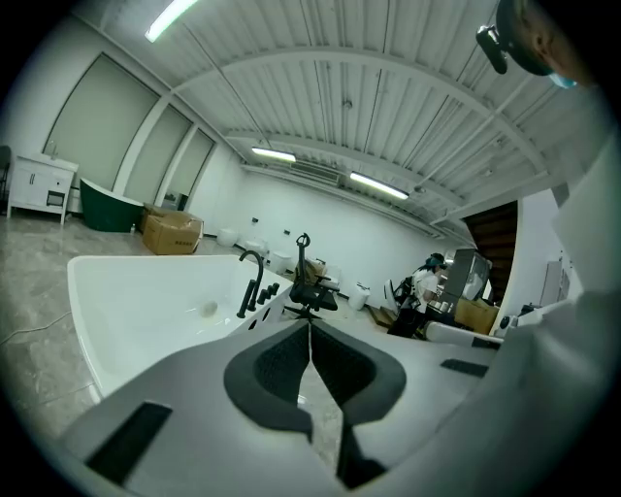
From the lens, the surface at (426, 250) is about 3.50 m away.
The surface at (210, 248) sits 3.15 m from the camera.
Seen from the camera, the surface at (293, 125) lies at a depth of 2.27 m.
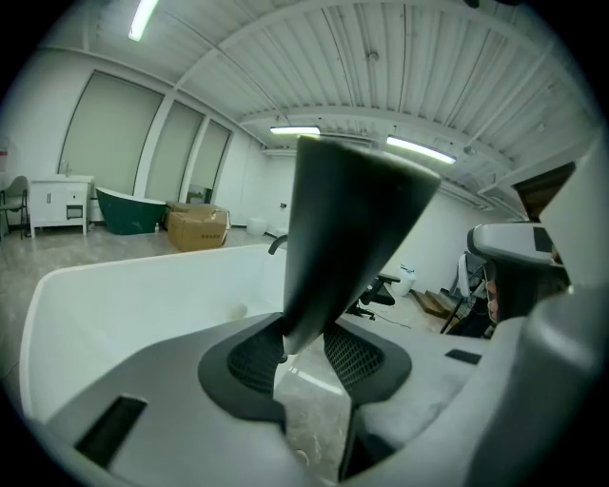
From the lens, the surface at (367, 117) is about 1.69 m away.
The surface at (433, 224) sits 2.66 m from the camera.
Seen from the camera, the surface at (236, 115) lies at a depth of 2.55 m.
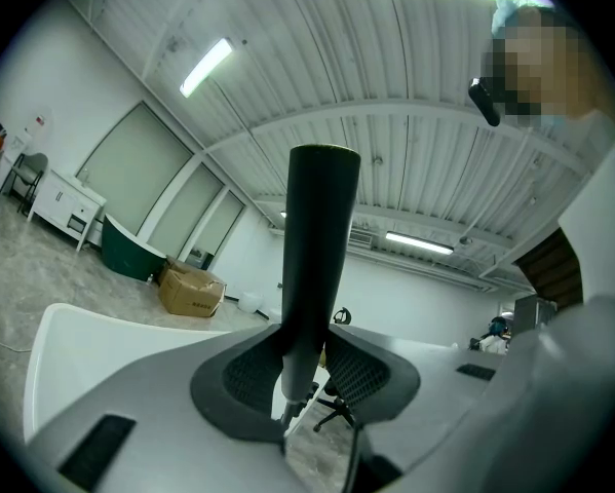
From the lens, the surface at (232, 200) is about 3.72 m away.
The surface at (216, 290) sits 2.23 m from the camera.
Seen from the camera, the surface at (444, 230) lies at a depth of 2.01 m.
